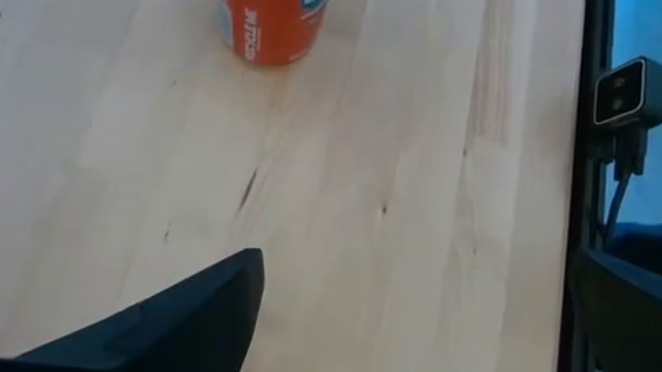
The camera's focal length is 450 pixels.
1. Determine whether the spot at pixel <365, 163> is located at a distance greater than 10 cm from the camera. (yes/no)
Yes.
